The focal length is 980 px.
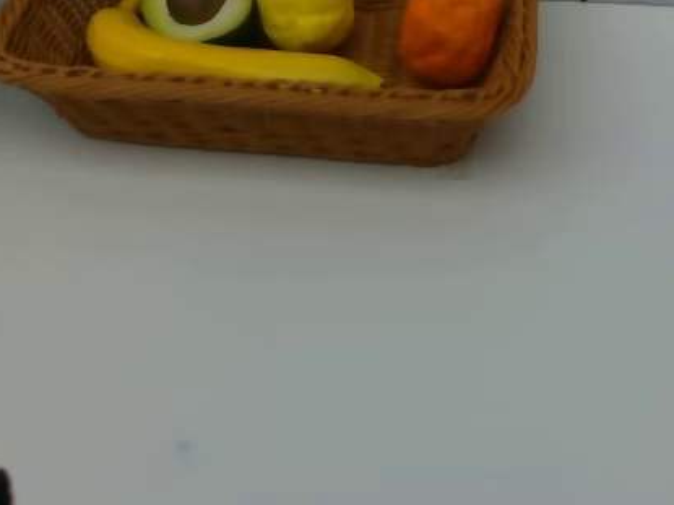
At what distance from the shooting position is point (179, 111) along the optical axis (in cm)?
53.3

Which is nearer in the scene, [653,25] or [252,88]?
[252,88]

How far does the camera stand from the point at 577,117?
58.7cm

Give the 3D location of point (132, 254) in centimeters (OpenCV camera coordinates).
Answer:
(-10.8, 0.1, 52.2)

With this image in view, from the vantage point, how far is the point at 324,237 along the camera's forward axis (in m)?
0.525

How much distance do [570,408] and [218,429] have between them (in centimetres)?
16.0

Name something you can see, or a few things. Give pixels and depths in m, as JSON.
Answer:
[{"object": "light basket", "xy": [250, 127], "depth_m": 0.541}, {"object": "banana", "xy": [224, 57], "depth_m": 0.553}, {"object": "orange", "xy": [452, 15], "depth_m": 0.534}]

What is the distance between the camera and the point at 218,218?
0.538m

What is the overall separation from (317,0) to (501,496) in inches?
11.77

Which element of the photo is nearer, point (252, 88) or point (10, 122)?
point (252, 88)

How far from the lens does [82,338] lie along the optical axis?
1.586 ft

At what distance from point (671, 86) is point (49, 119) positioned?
1.250 ft

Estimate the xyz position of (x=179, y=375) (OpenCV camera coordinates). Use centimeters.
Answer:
(-7.4, 5.8, 46.5)

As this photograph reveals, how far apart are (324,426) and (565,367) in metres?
0.117

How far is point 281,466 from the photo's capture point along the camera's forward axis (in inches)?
16.85

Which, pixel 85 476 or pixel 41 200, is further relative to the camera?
pixel 41 200

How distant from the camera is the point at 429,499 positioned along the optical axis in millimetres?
413

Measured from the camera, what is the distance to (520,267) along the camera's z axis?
1.652ft
